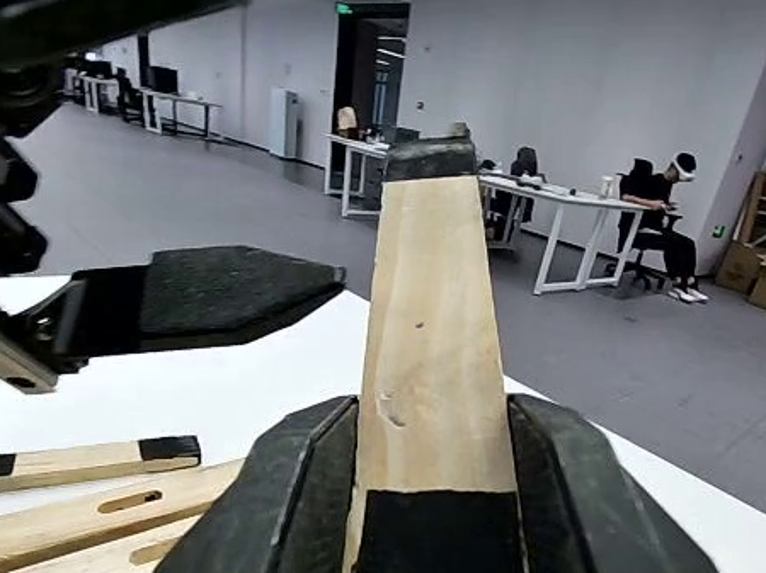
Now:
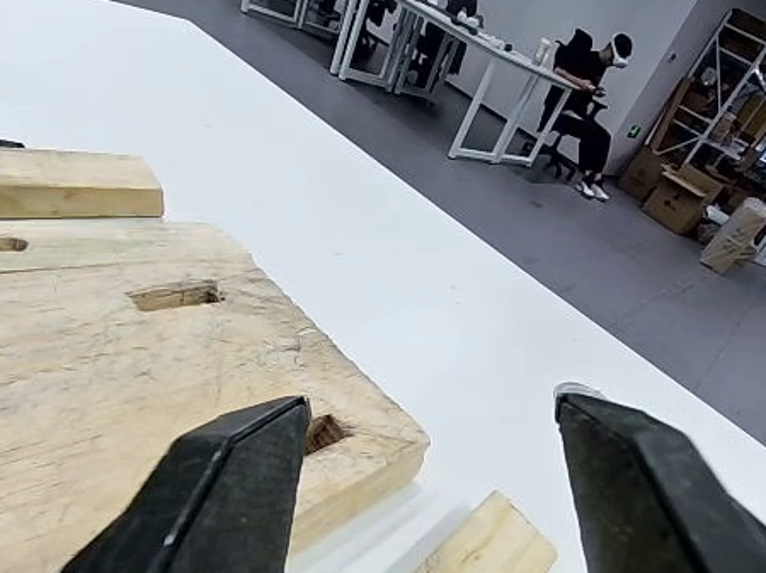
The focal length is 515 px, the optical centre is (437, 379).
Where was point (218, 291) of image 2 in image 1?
hidden
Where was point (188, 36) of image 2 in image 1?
hidden
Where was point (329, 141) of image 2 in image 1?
hidden
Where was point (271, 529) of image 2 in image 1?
on the gripper
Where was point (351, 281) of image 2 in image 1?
hidden
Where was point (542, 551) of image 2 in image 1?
out of view
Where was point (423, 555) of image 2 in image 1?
out of view
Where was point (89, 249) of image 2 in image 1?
hidden
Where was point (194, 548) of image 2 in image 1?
on the gripper
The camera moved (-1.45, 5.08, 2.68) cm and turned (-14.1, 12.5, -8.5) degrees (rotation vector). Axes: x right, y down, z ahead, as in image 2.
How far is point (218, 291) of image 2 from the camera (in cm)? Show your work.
Match in image 1: hidden, so can't triangulate
Depth ≈ 23.6 cm
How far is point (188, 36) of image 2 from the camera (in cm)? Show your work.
Match in image 1: hidden, so can't triangulate
Depth ≈ 60.3 cm
